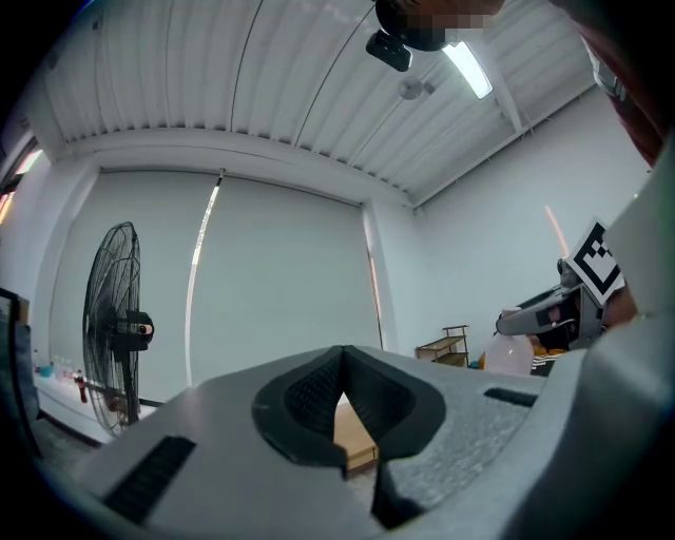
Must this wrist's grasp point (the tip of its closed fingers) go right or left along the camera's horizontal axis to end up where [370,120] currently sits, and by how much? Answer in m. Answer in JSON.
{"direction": "right", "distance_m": 0.333}

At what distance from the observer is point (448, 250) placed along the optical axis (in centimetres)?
206.9

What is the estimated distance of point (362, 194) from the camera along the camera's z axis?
6.708 ft

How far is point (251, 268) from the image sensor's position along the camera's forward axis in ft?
4.048

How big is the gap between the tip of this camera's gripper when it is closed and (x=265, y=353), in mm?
1279

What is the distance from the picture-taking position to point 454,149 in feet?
5.142

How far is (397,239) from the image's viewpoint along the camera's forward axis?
1.993 meters

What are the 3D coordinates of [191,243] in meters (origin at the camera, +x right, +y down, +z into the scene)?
(-1.214, -0.208, 1.036)

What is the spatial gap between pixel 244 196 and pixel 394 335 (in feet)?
6.845

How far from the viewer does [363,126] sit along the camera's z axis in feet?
4.505

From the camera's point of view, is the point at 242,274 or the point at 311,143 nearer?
the point at 242,274

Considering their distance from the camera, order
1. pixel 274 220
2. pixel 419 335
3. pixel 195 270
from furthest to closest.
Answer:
pixel 419 335
pixel 274 220
pixel 195 270

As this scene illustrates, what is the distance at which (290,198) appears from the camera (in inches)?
64.58

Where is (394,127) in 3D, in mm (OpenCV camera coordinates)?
(629, -1574, 1376)

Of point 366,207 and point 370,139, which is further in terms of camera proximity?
point 366,207

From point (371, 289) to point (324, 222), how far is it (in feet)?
3.106

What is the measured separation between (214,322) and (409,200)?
295.5cm

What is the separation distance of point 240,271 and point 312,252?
0.688 meters

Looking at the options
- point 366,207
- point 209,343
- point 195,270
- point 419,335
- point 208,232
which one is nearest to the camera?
point 209,343

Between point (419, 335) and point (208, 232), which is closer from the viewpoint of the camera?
point (208, 232)

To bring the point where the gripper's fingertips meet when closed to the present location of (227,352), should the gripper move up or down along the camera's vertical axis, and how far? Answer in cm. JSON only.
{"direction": "down", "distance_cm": 56.7}

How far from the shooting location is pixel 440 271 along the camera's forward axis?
2.160m

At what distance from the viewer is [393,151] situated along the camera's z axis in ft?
5.550

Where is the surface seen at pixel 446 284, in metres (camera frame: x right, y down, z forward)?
(1.578, 0.235, 2.063)

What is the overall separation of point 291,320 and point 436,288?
2.036 metres

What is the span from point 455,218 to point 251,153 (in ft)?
8.944

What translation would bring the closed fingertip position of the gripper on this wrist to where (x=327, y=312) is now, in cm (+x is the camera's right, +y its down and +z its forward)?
(-11.0, 36.2, 133.9)
